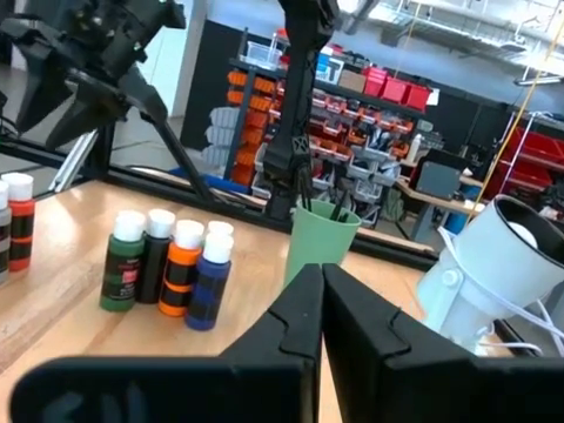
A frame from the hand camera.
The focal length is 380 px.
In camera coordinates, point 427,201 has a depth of 2180 mm.
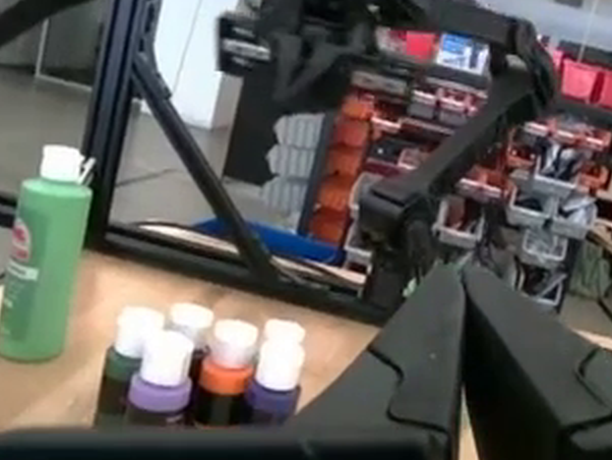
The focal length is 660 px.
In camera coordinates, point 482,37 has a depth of 742 mm.
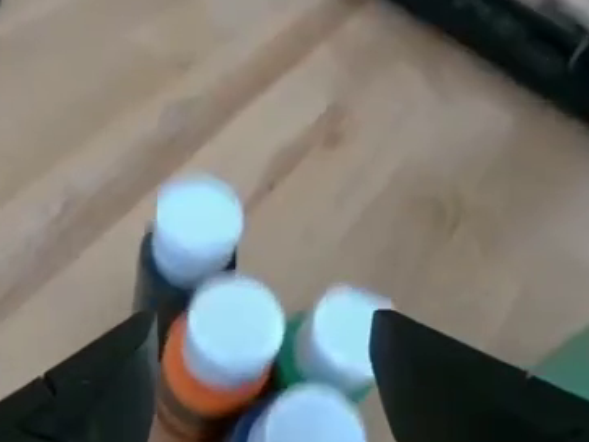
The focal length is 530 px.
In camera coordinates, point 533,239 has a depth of 336 mm.
